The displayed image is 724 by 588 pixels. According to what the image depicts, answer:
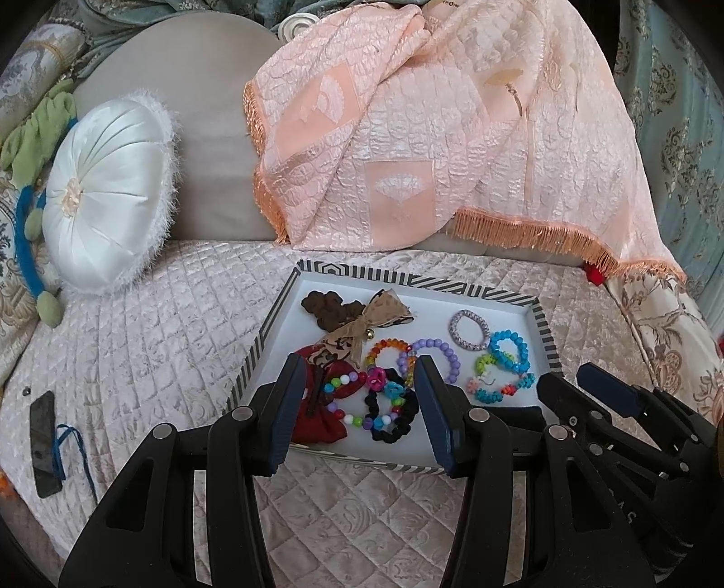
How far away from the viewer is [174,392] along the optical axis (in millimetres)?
251

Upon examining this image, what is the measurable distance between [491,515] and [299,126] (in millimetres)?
422

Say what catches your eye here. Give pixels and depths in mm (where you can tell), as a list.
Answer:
- blue cord (58, 460)
- peach fringed throw (407, 135): 347 mm
- round white satin pillow (108, 194)
- blue bead bracelet (511, 351)
- black scrunchie (398, 428): 230 mm
- red pouch (316, 421): 228 mm

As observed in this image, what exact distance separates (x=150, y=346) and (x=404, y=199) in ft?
1.347

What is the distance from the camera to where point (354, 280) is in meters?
0.365

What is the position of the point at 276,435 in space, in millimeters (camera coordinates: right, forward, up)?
(-24, 73, -41)

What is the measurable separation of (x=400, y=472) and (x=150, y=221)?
1.535 ft

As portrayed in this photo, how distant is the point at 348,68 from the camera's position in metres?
0.305

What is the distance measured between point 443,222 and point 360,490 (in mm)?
362

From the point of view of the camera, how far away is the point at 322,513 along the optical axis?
180 millimetres

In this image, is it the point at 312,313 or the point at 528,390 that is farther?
the point at 312,313

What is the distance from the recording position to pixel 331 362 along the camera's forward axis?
264 millimetres

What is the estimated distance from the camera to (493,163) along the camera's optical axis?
341 mm

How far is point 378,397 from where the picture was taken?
0.855 ft

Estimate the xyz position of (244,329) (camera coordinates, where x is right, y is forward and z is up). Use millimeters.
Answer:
(-139, 320, -41)

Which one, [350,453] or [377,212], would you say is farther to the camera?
[377,212]

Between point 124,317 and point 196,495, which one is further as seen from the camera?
point 124,317

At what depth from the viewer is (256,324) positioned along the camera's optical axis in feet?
1.070
